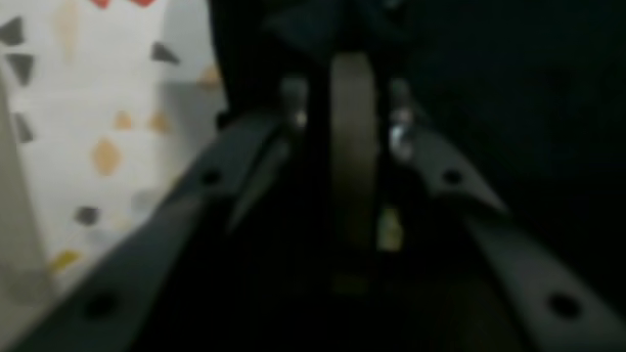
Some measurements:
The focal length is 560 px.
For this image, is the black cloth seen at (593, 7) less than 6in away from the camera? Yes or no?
yes
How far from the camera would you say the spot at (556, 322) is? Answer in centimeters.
approx. 6.2cm
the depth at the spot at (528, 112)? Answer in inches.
approx. 5.1in
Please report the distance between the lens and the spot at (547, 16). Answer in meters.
approx. 0.123m
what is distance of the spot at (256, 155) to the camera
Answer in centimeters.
approx. 9.6cm
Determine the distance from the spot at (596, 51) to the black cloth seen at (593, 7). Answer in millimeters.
approx. 10mm
